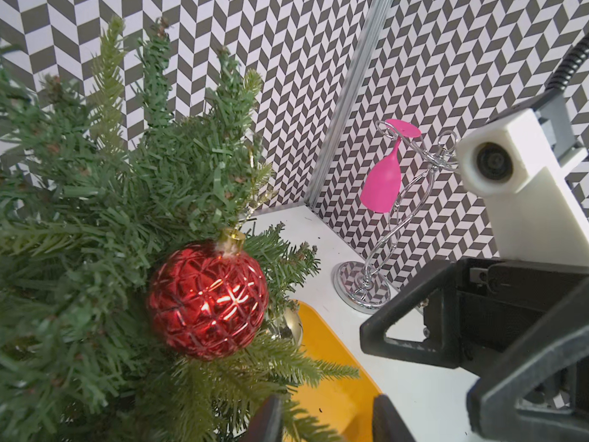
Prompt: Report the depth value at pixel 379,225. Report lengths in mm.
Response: 765

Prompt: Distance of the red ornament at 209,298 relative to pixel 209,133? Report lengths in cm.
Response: 7.7

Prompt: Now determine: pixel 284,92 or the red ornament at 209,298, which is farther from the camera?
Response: pixel 284,92

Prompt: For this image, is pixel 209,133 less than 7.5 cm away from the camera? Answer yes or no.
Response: No.

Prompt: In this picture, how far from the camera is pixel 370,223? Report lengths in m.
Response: 0.785

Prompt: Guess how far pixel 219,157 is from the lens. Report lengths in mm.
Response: 142

